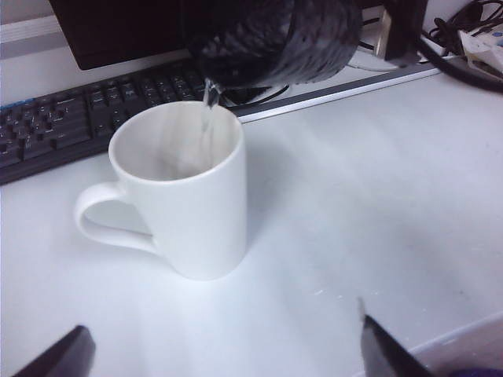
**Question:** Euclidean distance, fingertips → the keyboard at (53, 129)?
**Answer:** About 16 inches.

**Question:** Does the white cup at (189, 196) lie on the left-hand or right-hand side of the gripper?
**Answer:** Hmm, left.

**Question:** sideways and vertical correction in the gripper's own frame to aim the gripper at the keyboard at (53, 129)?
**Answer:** You'd move 9 inches to the left and 2 inches down.

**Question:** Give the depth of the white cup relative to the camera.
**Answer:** The white cup sits about 8 inches away.

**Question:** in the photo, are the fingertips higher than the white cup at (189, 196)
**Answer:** No.

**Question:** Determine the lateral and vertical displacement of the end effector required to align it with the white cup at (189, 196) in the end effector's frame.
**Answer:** You'd move 1 inch left and 1 inch down.

